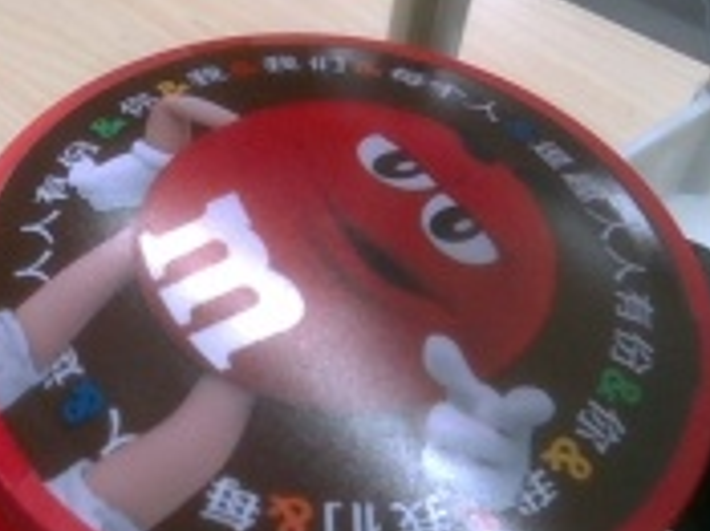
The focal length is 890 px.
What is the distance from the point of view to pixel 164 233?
7.6 cm

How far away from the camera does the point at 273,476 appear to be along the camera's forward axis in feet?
0.212

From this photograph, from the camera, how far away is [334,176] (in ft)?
0.275

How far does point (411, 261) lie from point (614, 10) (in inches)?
66.41

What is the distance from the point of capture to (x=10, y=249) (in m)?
0.073

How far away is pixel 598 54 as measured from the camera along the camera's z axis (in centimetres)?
44.1

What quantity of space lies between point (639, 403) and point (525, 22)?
407 mm

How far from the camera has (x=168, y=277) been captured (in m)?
0.074

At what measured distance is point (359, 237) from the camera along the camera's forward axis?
0.080 m

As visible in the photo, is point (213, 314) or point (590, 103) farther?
point (590, 103)

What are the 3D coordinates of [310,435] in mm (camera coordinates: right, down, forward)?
(-4, 13, 67)

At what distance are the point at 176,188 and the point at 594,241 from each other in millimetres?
38

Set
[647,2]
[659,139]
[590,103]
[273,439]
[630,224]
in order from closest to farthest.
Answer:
[273,439] < [630,224] < [659,139] < [590,103] < [647,2]

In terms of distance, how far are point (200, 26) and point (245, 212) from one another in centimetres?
35.8

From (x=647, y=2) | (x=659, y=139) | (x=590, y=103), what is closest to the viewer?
(x=659, y=139)

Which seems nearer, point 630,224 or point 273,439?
point 273,439

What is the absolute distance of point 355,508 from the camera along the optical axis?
0.064 m

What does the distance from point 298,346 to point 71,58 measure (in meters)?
0.350

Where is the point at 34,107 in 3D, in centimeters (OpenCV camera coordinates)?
(-13.6, -6.7, 35.5)

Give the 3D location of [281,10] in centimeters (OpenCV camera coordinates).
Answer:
(-3.7, -12.8, 43.5)

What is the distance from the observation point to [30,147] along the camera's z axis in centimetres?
8.1

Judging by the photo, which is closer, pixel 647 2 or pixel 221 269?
pixel 221 269
